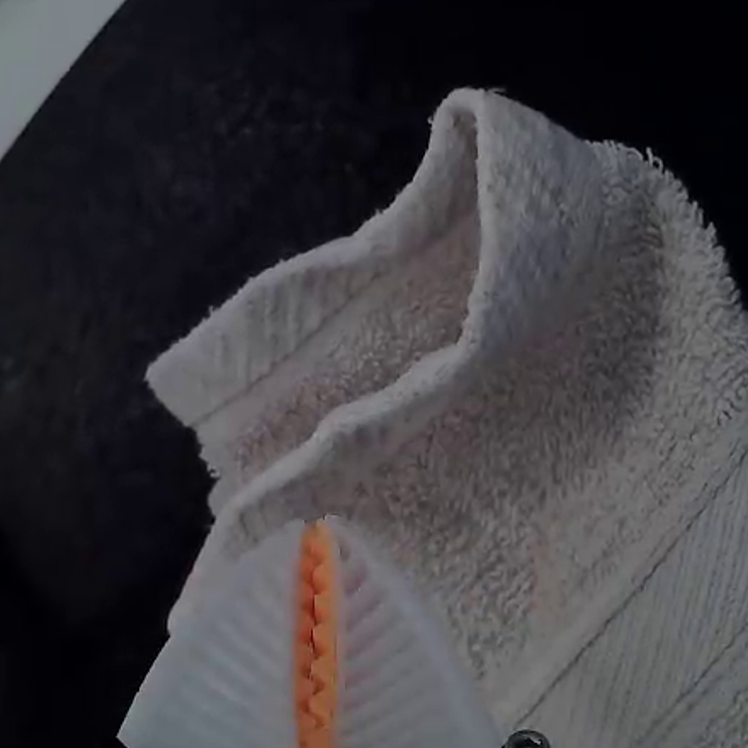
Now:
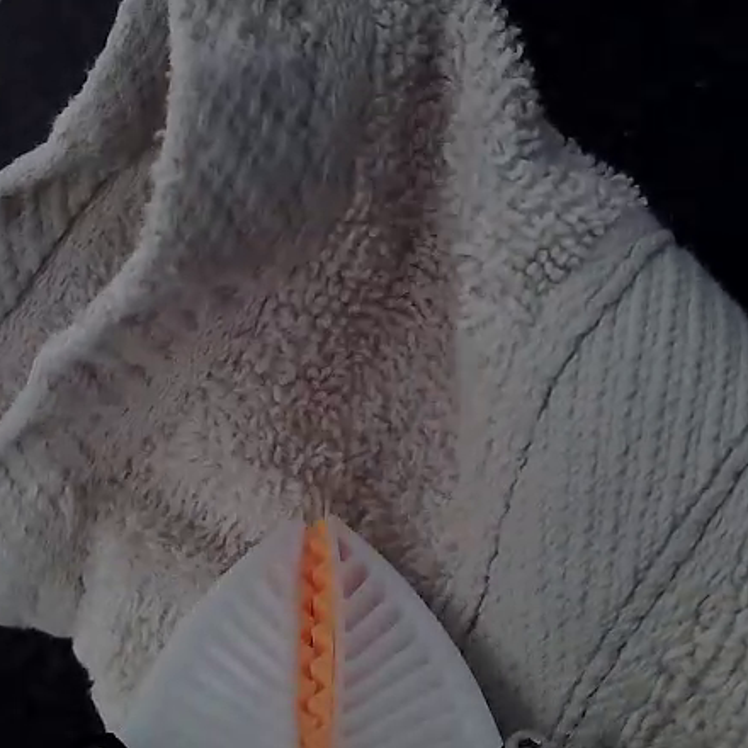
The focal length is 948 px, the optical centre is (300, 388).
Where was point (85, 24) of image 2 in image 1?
[204, 94]
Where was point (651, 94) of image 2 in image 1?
out of view
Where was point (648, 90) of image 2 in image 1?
[746, 251]
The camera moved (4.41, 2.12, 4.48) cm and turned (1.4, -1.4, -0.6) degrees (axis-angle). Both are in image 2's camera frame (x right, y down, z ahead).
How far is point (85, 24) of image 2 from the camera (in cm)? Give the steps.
In image 1: (204, 94)
Lens distortion: too large to triangulate
Estimated depth ≈ 27.6 cm
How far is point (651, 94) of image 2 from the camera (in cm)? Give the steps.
In image 1: out of view, so can't triangulate
Estimated depth ≈ 12.4 cm
